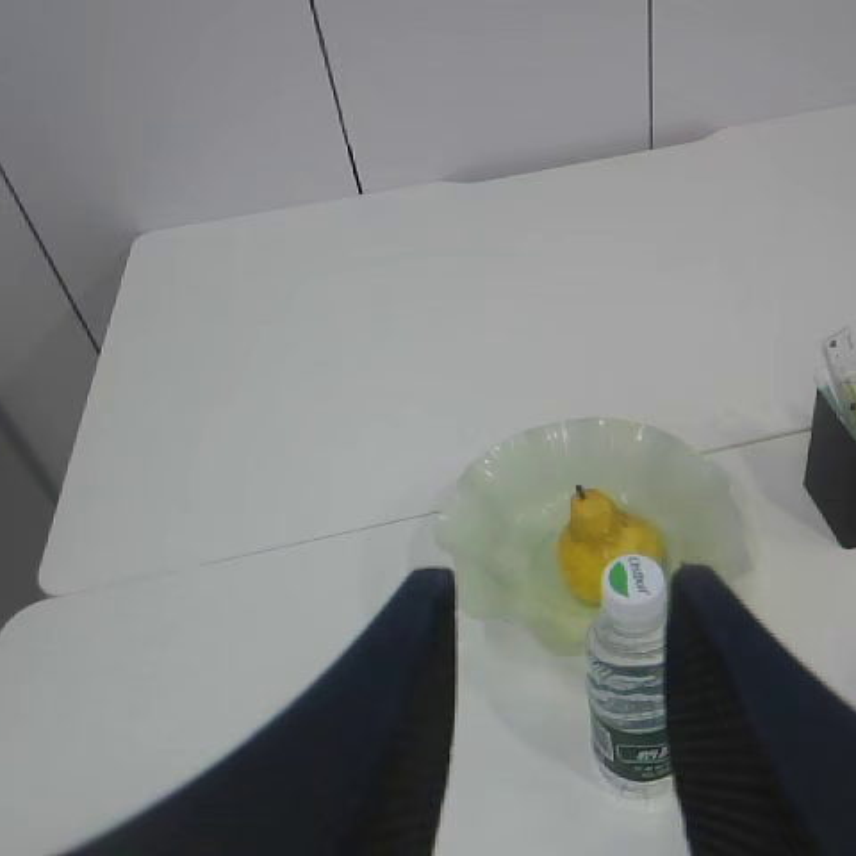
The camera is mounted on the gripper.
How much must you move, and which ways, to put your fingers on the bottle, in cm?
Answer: 4.1 centimetres right, 22.7 centimetres down, 26.8 centimetres forward.
